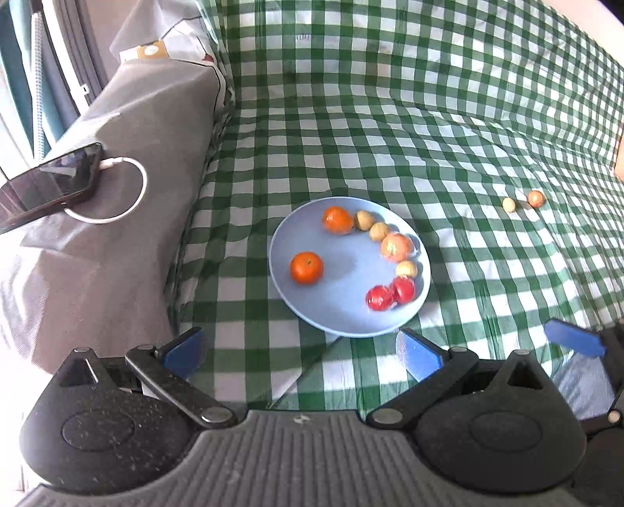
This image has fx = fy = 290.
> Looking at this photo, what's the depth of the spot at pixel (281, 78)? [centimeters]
Maybe 53.6 centimeters.
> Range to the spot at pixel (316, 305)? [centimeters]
The spot at pixel (316, 305) sits about 32.1 centimeters away.
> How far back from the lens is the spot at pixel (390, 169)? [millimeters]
464 millimeters.
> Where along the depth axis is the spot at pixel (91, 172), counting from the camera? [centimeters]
20.5 centimeters.
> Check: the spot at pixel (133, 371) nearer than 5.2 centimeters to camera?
no
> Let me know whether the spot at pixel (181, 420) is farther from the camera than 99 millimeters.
no
